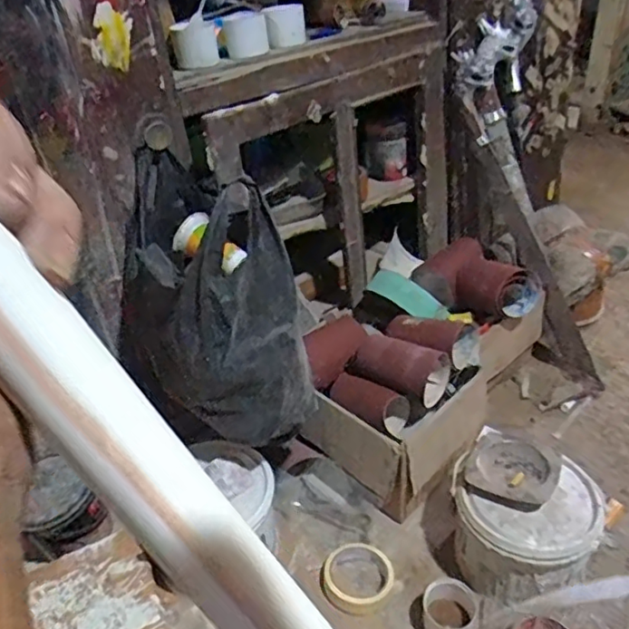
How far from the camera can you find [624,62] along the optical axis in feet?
7.954

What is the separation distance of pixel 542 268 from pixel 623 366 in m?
0.278

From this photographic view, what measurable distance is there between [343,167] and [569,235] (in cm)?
56.0

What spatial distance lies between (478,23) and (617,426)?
2.536ft

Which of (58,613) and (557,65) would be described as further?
(557,65)

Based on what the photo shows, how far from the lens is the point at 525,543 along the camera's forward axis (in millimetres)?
718

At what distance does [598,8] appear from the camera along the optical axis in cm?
227.6

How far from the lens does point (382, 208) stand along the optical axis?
3.872 feet

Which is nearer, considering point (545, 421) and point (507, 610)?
point (507, 610)

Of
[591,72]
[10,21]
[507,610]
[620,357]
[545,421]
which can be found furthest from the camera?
[591,72]

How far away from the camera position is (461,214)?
1.229 metres

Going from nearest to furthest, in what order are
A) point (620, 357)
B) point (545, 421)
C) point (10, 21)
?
1. point (10, 21)
2. point (545, 421)
3. point (620, 357)

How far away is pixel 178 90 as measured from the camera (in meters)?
0.829

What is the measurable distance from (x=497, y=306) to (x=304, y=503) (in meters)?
0.466

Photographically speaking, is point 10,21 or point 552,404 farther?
point 552,404

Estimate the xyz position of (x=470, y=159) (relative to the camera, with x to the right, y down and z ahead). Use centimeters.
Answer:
(30.7, -30.5, 114.4)

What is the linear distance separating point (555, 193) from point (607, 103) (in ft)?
4.385

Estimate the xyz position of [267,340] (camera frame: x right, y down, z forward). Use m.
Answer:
(-0.056, 0.031, 0.700)

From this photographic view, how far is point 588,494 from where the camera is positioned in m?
0.771

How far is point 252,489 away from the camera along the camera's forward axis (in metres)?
0.791

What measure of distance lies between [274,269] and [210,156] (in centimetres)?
22.6

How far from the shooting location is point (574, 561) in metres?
0.702

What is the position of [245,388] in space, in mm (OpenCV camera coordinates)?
(-83, 88, 697)
